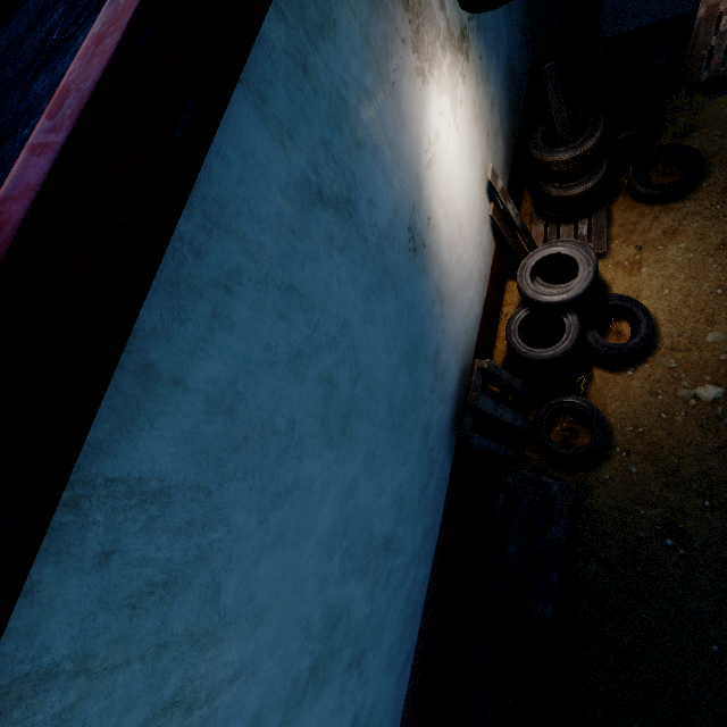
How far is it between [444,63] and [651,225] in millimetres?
3258

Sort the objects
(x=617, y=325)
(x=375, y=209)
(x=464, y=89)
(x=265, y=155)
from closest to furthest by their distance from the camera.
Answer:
1. (x=265, y=155)
2. (x=375, y=209)
3. (x=464, y=89)
4. (x=617, y=325)

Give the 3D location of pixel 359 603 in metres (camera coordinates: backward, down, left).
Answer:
(-2.19, 1.45, 0.02)

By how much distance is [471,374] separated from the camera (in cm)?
379

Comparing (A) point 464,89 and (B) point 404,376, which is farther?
(A) point 464,89

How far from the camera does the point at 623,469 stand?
354 cm

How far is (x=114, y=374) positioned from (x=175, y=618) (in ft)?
2.65

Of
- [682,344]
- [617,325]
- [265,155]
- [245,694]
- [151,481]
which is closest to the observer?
[151,481]

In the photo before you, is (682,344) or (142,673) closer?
(142,673)

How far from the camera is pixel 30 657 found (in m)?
0.84

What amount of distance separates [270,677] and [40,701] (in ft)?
3.18

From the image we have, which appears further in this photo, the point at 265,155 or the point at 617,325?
the point at 617,325

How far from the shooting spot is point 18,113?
2.11 metres

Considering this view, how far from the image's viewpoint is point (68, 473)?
82 cm

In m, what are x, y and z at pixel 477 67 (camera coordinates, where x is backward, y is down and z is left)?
(-2.95, -2.40, -0.93)

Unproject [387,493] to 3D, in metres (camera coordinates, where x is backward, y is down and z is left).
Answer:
(-2.37, 0.85, -0.16)

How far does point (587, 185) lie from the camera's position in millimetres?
3838

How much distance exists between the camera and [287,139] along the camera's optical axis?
4.36 ft

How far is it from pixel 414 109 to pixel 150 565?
249 centimetres

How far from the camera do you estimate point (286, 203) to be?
4.45 ft

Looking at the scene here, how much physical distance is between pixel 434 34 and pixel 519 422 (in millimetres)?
3278

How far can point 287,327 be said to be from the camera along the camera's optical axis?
1432mm

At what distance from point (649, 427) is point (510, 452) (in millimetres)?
1348
